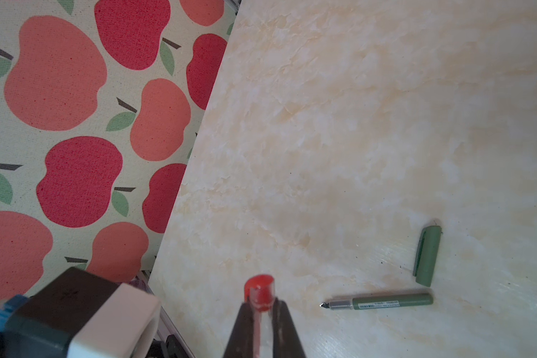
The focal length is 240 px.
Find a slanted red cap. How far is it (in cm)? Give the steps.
Location: (259, 287)
Opposite edges: (244, 292), (274, 292)
Size in pixels = 274 - 244 = 30 px
Real size ~ 1.2 cm
Distance from the camera = focal length * real size / size in pixels = 240 * 1.2 / 30 = 9.6 cm
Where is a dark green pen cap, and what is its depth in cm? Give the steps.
Location: (429, 242)
Opposite edges: (420, 283), (432, 225)
Size in pixels = sqrt((432 - 420)**2 + (283 - 225)**2) = 59 px
Real size ~ 5.7 cm
Distance from the camera = focal length * real size / size in pixels = 240 * 5.7 / 59 = 23.2 cm
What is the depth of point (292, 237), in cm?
36.2
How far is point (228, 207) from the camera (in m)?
0.468
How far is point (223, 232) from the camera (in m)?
0.462
